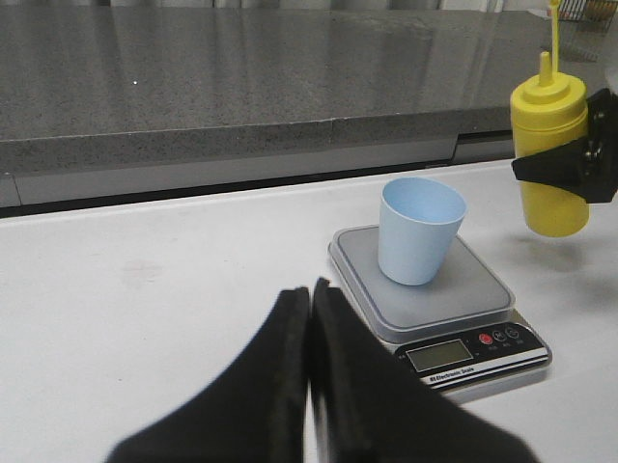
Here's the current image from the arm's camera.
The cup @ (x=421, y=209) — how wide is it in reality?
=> 6.6 centimetres.
